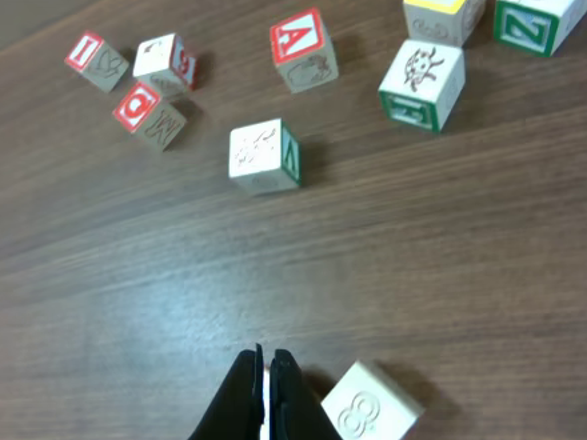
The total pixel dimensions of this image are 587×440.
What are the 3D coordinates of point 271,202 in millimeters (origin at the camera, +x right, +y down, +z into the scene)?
(-13, -11, 252)

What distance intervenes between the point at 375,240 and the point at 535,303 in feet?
0.242

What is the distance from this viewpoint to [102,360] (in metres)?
0.262

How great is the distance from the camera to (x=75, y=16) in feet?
1.313

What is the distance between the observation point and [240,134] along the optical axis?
236 millimetres

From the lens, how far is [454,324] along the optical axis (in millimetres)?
198

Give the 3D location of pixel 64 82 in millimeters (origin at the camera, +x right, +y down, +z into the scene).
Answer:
(-206, -124, 372)

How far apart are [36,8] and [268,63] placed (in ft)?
0.896

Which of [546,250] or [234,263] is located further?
[234,263]

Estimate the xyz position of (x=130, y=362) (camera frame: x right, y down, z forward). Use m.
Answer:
(-0.098, 0.085, 0.254)

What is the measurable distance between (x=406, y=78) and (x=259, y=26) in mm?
137

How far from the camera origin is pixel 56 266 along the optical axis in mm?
302

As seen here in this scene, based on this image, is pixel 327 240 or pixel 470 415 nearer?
pixel 470 415

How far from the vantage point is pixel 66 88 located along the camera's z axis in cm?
36.8

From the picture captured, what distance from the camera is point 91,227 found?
0.301 m

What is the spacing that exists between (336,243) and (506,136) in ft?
0.320

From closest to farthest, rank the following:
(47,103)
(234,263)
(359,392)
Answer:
1. (359,392)
2. (234,263)
3. (47,103)

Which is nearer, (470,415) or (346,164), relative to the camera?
(470,415)

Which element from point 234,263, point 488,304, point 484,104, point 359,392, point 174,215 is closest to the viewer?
point 359,392

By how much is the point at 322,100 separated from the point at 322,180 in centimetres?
5.3

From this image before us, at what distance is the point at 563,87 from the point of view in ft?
0.699

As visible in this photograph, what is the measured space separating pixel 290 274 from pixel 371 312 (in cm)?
4.7

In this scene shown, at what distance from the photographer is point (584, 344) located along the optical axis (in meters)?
0.179
